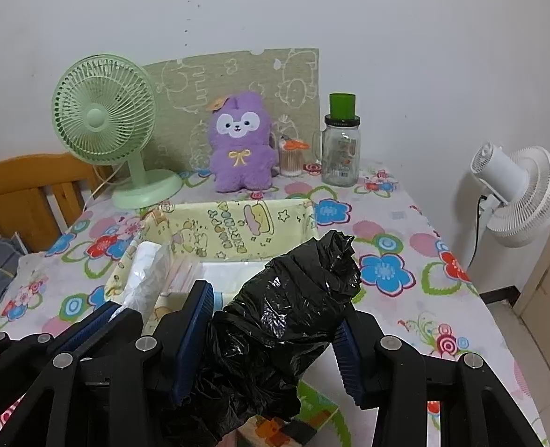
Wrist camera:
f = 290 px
- Pixel (x=292, y=409) is less than 200 mm from camera, true?
= yes
- Pixel (x=134, y=289) is less than 200 mm from camera, true?
= yes
- Pixel (x=168, y=334) is less than 200 mm from camera, true?
= yes
- Pixel (x=379, y=22) is less than 900 mm from camera, true?
= yes
- Pixel (x=354, y=121) is less than 300 mm from camera, true?
= no
- Pixel (x=220, y=391) is less than 60 mm from camera, true?
= no
- From this vantage point, how far off is pixel (x=223, y=406) (millimeters)?
= 88
